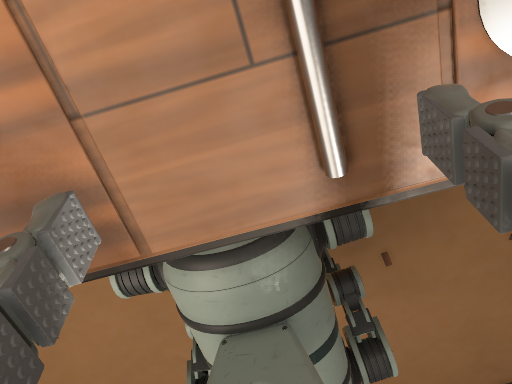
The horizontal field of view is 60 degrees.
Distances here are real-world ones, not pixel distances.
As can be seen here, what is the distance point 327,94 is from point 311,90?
0.033 feet

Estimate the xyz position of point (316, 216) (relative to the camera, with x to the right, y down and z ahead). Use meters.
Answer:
(0.048, 0.020, 0.354)

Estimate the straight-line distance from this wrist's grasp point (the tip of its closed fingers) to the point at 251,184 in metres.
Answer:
0.158

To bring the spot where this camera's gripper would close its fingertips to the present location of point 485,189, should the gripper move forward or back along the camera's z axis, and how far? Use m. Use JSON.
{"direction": "back", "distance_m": 0.041}

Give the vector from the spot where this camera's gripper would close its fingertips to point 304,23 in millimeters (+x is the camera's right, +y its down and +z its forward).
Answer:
(30, -86, 94)

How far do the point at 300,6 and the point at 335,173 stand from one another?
0.352 feet

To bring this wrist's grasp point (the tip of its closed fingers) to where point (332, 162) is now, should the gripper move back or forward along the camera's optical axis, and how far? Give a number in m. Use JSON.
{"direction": "forward", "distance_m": 0.139}

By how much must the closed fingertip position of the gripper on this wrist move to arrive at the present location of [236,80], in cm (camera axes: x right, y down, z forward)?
(-0.9, -6.1, 12.0)

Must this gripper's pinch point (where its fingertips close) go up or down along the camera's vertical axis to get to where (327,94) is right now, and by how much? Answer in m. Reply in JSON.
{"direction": "up", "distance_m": 0.051}

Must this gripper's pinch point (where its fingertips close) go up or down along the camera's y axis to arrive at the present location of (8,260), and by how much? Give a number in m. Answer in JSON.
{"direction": "down", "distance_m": 0.026}

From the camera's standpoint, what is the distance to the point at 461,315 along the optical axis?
1554 millimetres

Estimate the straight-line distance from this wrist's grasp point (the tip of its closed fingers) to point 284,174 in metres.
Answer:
0.157

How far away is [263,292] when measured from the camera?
658 millimetres

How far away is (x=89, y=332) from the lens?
149.8cm

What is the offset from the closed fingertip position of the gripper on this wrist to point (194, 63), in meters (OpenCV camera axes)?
(-0.034, -0.069, 0.113)

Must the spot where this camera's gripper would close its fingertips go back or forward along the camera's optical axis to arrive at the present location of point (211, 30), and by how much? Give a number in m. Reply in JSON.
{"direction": "forward", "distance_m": 0.104}

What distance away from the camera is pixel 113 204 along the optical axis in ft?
1.020

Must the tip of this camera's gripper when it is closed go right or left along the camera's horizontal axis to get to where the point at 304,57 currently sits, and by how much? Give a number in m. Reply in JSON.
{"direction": "right", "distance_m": 0.031}

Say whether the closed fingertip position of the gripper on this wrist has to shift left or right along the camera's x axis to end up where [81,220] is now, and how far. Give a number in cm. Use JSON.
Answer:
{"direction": "left", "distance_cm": 5.6}
